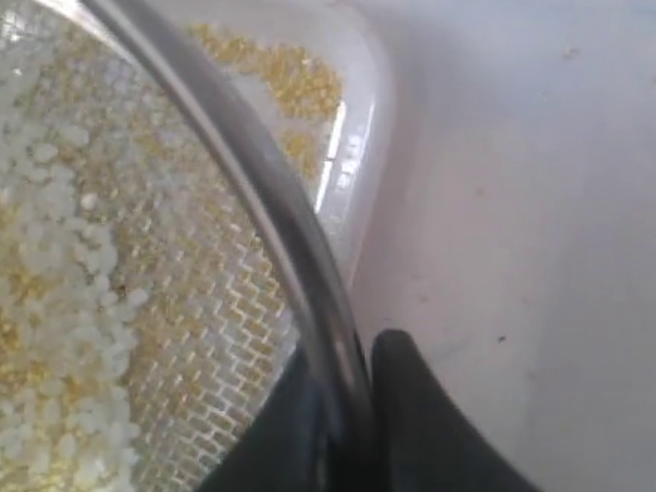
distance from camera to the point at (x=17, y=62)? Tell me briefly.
Estimated at 0.15 m.

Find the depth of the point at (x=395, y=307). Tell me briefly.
Somewhere near 0.20 m.

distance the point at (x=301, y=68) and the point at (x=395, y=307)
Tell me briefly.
The distance is about 0.07 m.

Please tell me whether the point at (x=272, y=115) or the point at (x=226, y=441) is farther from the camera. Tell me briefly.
The point at (x=272, y=115) is further.

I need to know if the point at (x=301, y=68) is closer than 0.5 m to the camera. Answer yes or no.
yes

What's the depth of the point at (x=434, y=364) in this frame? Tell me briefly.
Depth: 0.20 m.

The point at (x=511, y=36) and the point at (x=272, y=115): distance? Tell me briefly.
Somewhere around 0.07 m.

